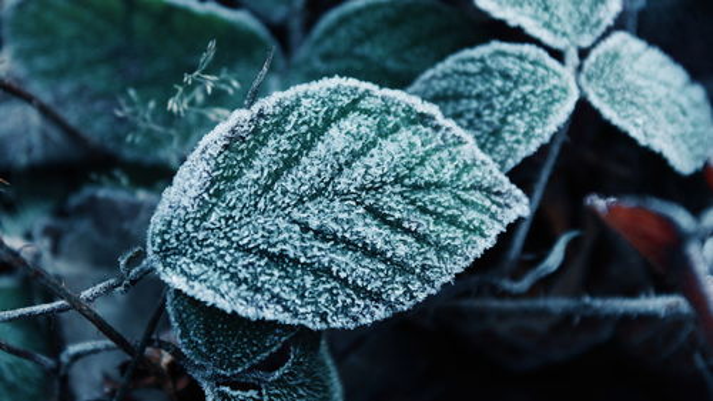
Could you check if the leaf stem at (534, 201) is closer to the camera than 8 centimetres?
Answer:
no
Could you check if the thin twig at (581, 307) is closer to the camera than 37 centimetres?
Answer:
yes
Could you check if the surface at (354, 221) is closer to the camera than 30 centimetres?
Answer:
yes
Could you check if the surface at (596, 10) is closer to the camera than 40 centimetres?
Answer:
yes
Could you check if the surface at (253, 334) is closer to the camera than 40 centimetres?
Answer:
yes
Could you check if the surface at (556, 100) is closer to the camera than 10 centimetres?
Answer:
no
